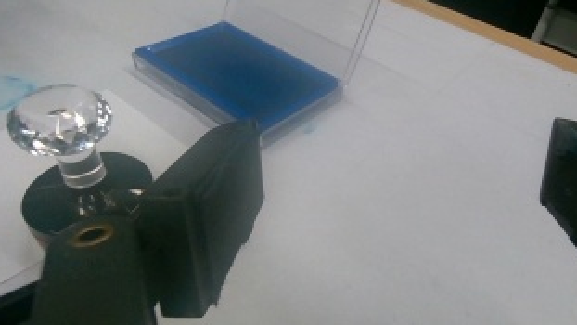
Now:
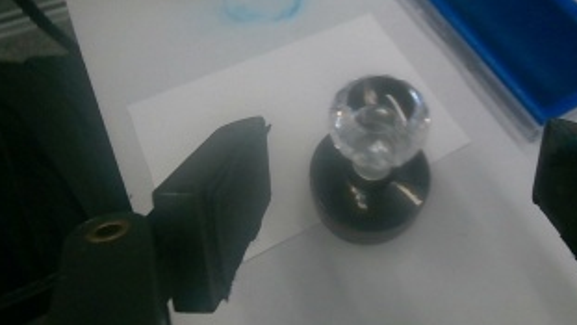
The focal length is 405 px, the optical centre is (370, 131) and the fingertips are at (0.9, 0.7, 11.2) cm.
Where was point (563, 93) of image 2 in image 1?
[278, 110]
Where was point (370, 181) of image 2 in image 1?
[85, 188]
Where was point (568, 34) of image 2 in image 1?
[281, 74]
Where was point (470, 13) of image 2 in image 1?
[198, 73]
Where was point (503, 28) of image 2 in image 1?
[228, 78]
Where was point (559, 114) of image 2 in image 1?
[270, 125]
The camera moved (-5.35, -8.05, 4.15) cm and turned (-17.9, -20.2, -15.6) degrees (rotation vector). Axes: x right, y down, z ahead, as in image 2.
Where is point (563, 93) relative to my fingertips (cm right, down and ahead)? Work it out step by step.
In image 1: (278, 110)
Lens distortion: small
With the camera's turn undone = (278, 110) rotated by (17.9, 20.2, 15.6) degrees = (449, -28)
Parallax in y = -28 - 93 = -121 px
Pixels from centre = -28 - 131 = -159 px
Depth = (focal length * move down - pixels from centre * move ahead) / parallax = (405 * (-8.05) - (-159) * 4.15) / (-121) = (-3260.25 - (-659.85)) / (-121) = -2600.4 / (-121) = 21.5 cm
Right of the camera = (x - centre x) * depth / focal length = (563 - 370) * 21.5 / 405 = 10.2 cm
Down from the camera = (y - centre y) * depth / focal length = (93 - 131) * 21.5 / 405 = -2.0 cm
From the fingertips = (right, down, depth) - fingertips = (10.2, -2.0, 21.5) - (0.9, 0.7, 11.2) = (9.3, -2.7, 10.3) cm
Between the fingers? no
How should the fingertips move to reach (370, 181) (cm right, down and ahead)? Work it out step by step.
In image 1: (85, 188)
Lens distortion: small
With the camera's turn undone = (85, 188) rotated by (17.9, 20.2, 15.6) degrees = (268, 10)
Parallax in y = 10 - 181 = -171 px
Pixels from centre = 10 - 131 = -121 px
Depth = (focal length * move down - pixels from centre * move ahead) / parallax = (405 * (-8.05) - (-121) * 4.15) / (-171) = (-3260.25 - (-502.15)) / (-171) = -2758.1 / (-171) = 16.1 cm
Right of the camera = (x - centre x) * depth / focal length = (370 - 370) * 16.1 / 405 = 0.0 cm
Down from the camera = (y - centre y) * depth / focal length = (181 - 131) * 16.1 / 405 = 2.0 cm
From the fingertips = (right, down, depth) - fingertips = (0.0, 2.0, 16.1) - (0.9, 0.7, 11.2) = (-0.9, 1.3, 4.9) cm
Between the fingers? no
